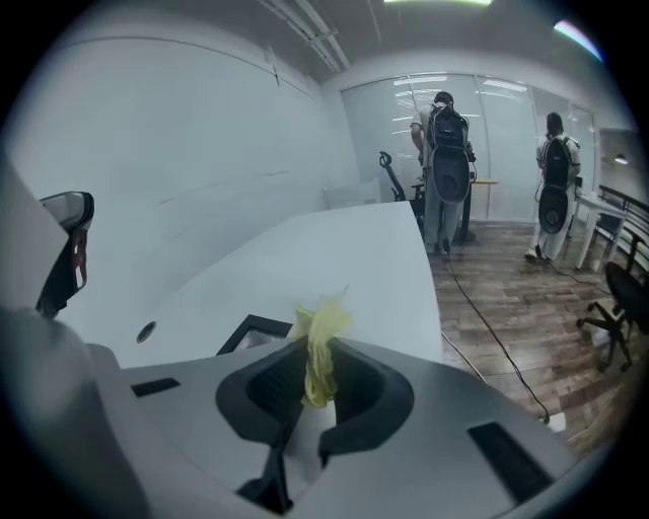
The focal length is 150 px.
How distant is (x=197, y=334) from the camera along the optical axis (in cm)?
18.7

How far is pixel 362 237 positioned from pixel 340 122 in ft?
8.206

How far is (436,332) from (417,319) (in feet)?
0.077

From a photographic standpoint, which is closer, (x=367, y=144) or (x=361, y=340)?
(x=361, y=340)

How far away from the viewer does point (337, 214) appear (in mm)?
602

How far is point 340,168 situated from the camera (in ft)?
6.854

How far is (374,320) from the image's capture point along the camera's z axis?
0.152m

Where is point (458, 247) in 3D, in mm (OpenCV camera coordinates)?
(1524, -142, 1388)

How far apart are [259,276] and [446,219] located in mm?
1669

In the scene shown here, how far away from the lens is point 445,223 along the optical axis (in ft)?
4.077

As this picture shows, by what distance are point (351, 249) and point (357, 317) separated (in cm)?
17.0

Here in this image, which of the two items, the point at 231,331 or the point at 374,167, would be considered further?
the point at 374,167

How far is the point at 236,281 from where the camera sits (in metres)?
0.309

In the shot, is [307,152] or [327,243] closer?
[327,243]

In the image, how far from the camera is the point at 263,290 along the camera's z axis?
254mm

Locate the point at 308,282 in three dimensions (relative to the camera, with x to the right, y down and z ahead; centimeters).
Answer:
(-2.3, 3.5, 24.5)

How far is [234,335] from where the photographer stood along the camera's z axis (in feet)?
0.514
